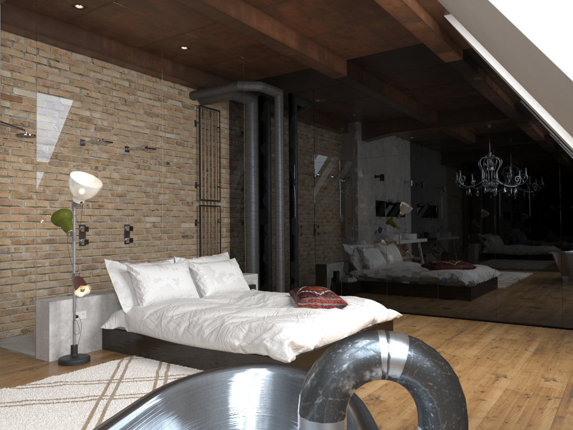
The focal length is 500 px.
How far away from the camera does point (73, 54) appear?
459 centimetres

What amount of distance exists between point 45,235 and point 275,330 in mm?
2275

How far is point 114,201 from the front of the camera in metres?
4.92

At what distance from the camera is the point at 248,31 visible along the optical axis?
16.9ft

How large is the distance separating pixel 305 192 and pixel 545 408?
180 inches

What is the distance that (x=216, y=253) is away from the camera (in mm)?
6121

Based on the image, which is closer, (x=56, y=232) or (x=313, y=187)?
(x=56, y=232)

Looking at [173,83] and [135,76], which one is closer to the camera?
[135,76]

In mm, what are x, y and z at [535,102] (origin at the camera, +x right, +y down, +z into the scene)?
(2226, -1009, 4442)

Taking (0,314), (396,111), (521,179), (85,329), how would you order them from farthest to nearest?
(396,111)
(521,179)
(0,314)
(85,329)

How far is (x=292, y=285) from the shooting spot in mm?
7213

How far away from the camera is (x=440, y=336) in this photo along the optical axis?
4.91m

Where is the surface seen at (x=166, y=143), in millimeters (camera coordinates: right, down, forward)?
(-1328, -795, 5489)

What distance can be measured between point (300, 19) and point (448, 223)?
291 cm

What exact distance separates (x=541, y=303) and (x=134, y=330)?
13.8ft

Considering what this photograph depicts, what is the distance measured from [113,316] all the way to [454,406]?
4.01 m

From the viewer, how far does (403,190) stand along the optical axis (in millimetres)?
6278

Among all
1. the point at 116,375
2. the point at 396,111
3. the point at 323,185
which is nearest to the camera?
the point at 116,375

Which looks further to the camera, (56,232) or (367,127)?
(367,127)

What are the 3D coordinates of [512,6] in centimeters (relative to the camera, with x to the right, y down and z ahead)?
(39, -36, 86)

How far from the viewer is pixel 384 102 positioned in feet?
21.1

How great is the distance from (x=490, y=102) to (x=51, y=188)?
4.73 metres

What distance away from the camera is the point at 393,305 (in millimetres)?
6334
